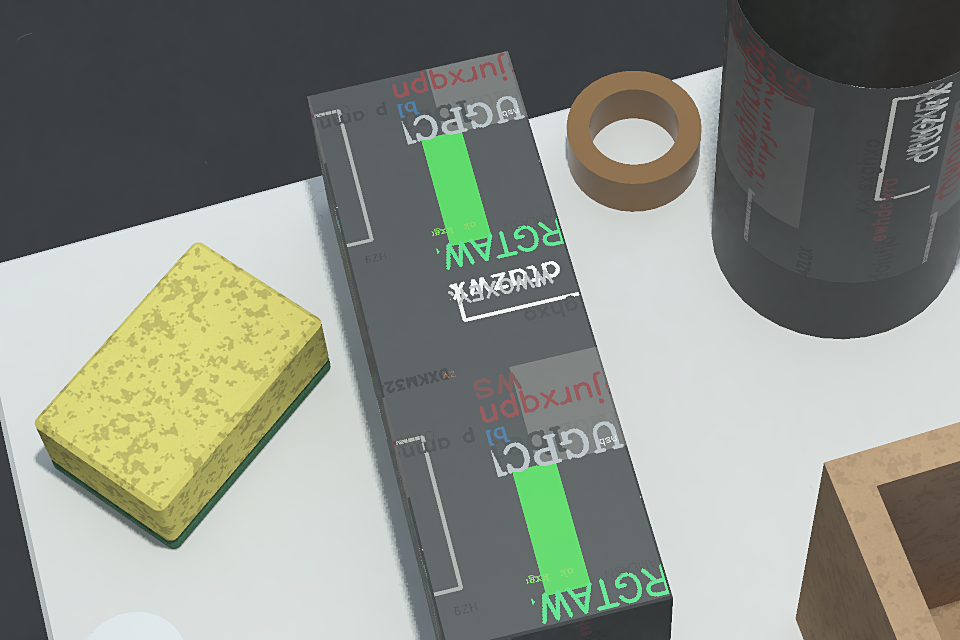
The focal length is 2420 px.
Query: Say how far the spot at pixel (535, 512) is from the sponge at (185, 394). Answer in inches.
Result: approximately 5.4 inches
Query: Say how far the spot at pixel (836, 75) is from the spot at pixel (604, 458). Answer in inches.
Result: approximately 5.4 inches
Query: Say how far the spot at pixel (221, 172) is from the spot at pixel (274, 210). Answer in inches.
Result: approximately 31.4 inches
Query: Say how far the spot at pixel (631, 502) is from the spot at pixel (928, 438). Answer in inches.
Result: approximately 3.8 inches
Query: Which one is farther, camera-wise: the spot at pixel (221, 172) or the spot at pixel (836, 75)?
Result: the spot at pixel (221, 172)
Query: How far back from the lens is the sponge at (185, 394) in inches?
Result: approximately 31.7 inches
Query: How far does the camera sit from the spot at pixel (631, 502) in inches?
Result: approximately 29.1 inches
